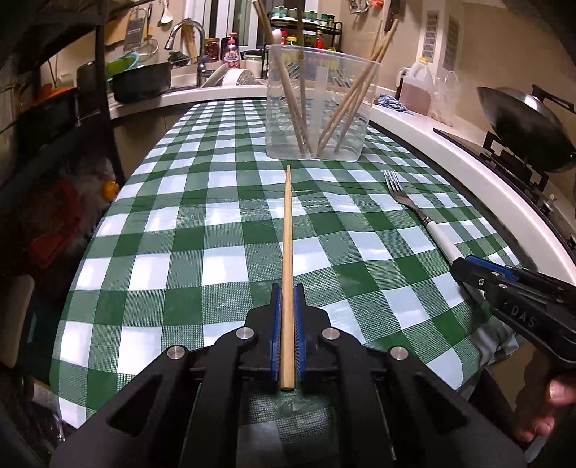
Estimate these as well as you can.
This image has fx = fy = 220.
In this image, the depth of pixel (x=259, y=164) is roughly 268 mm.
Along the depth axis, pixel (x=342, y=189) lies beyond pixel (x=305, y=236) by 60 mm.
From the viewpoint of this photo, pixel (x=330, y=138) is 283 mm away.
